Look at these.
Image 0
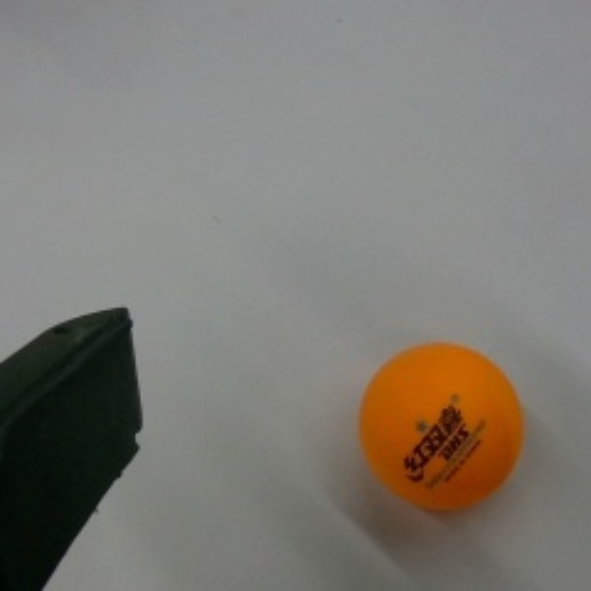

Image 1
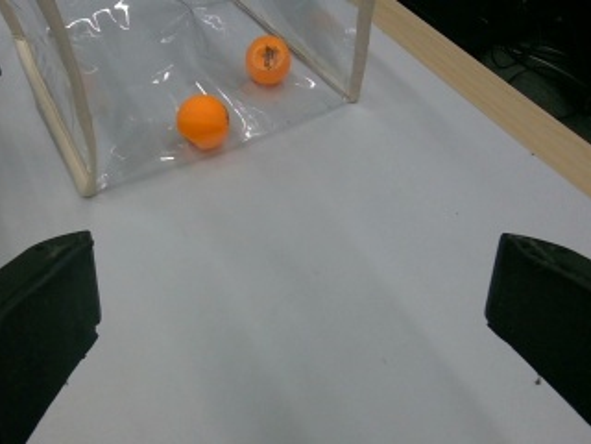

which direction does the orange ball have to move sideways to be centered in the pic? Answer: right
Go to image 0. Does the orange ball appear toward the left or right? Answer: right
